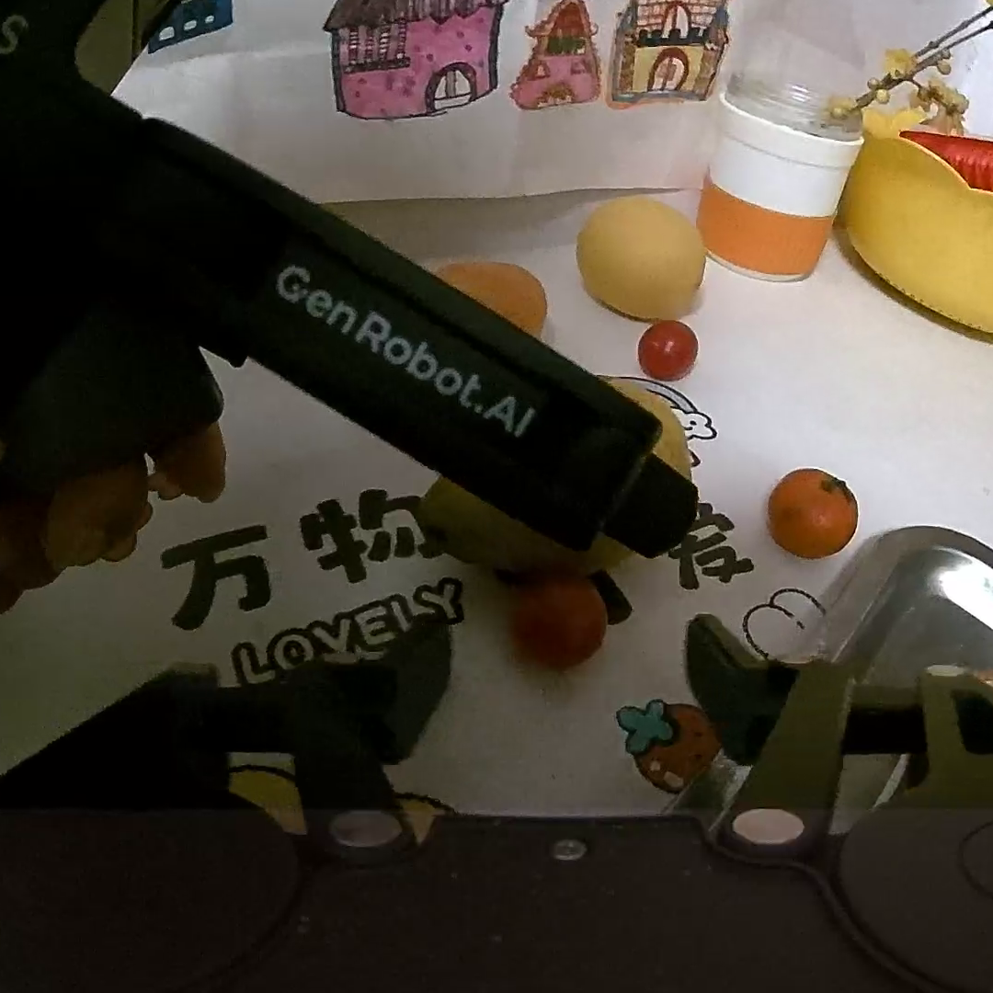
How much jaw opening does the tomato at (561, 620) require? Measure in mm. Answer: approximately 25 mm
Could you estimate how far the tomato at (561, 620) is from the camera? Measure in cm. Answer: approximately 16.7 cm
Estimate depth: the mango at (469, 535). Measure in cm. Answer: approximately 17.4 cm
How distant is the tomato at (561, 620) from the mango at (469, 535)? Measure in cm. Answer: approximately 3.2 cm
